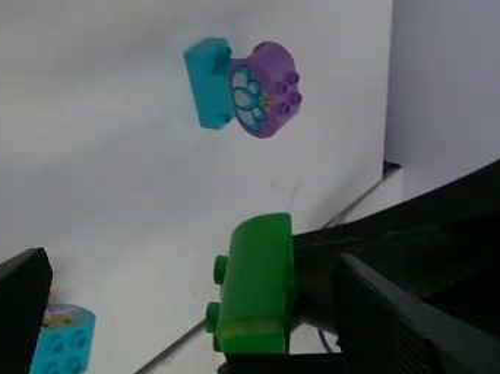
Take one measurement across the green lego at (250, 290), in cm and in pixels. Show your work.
Physical size ≈ 3.8 cm
Endpoints: (246, 352), (255, 218)
Size in the image = √((255 - 246)² + (352 - 218)²) = 134 px
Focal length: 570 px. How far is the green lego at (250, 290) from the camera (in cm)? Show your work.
Distance from the camera = focal length · physical size / size in the image = 570 · 3.8 / 134 = 16.2 cm
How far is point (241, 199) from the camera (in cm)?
52.9
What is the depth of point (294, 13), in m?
0.530
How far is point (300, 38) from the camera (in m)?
0.549
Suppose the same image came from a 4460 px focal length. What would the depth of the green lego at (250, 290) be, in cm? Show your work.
Distance from the camera = focal length · physical size / size in the image = 4460 · 3.8 / 134 = 126.5 cm
